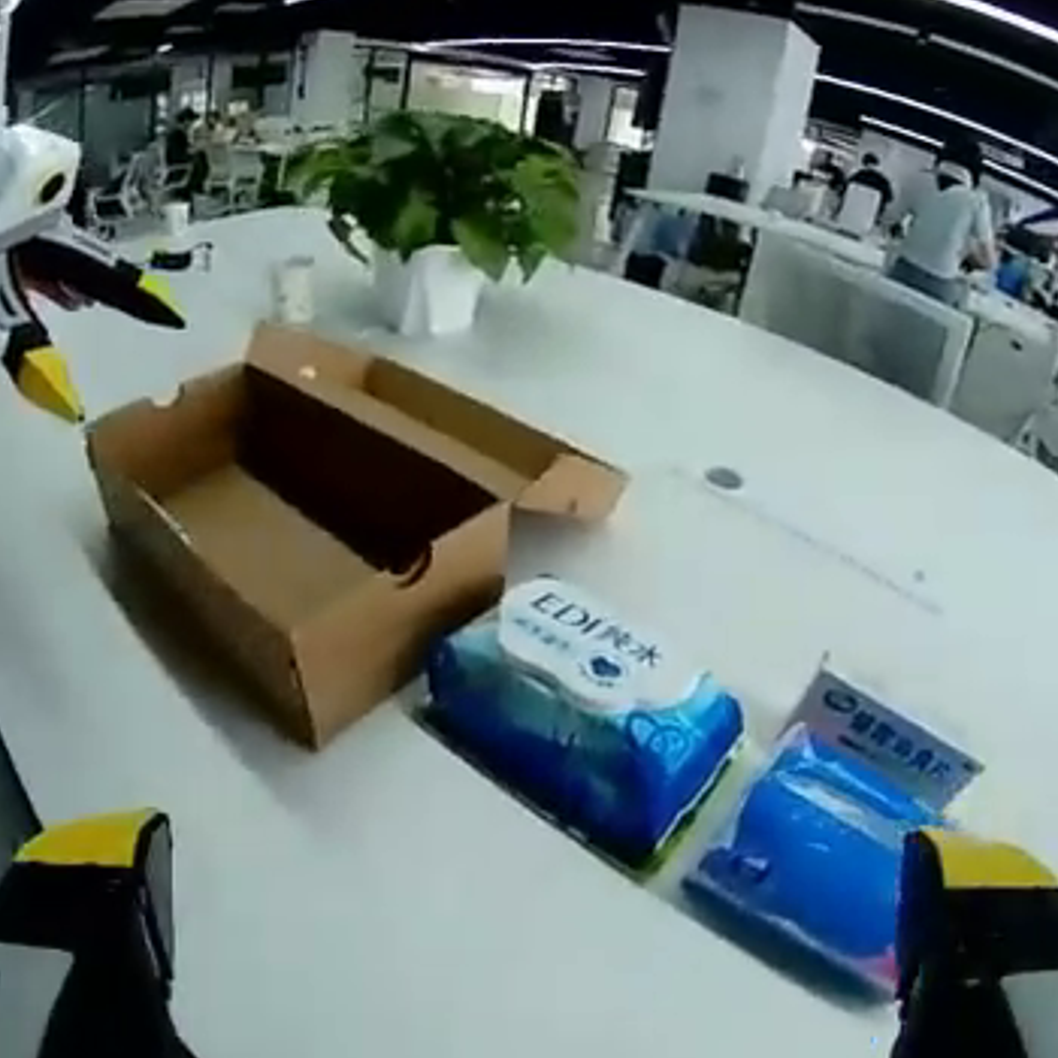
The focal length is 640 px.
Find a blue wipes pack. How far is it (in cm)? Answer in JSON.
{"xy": [551, 690], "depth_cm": 28.7}
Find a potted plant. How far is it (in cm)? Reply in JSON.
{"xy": [457, 201], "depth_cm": 67.7}
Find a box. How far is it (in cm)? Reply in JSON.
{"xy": [315, 494], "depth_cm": 46.8}
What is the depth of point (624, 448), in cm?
62.0
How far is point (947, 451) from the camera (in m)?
0.771
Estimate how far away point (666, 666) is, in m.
0.297
